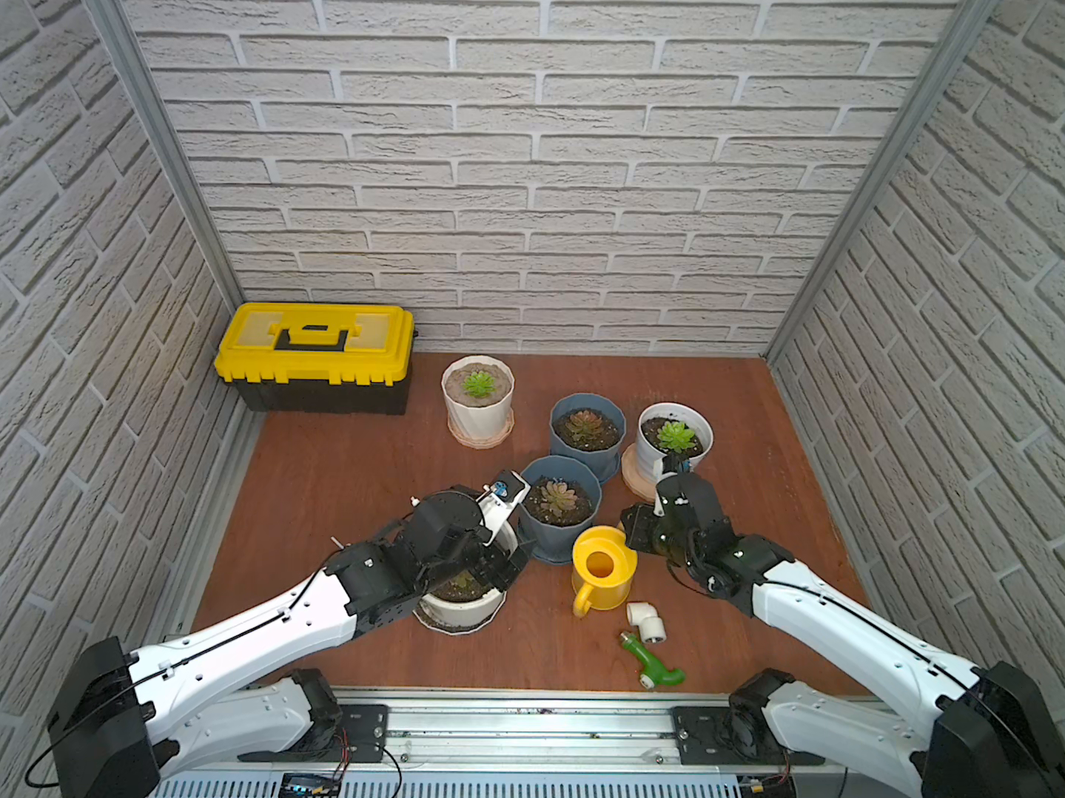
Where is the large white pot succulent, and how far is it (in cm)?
(459, 605), 73.4 cm
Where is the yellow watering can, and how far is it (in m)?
(601, 575), 0.788 m
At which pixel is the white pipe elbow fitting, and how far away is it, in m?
(651, 626), 0.826 m
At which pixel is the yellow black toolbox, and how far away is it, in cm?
(356, 359), 102.4 cm
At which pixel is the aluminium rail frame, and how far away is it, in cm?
(585, 753), 75.7 cm
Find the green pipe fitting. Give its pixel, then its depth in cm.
(654, 671), 80.1 cm
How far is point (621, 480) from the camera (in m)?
1.020
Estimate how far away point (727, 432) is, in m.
1.100
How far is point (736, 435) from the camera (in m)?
1.098
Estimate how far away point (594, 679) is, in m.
0.804
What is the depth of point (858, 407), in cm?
97.7
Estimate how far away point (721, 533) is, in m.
0.649
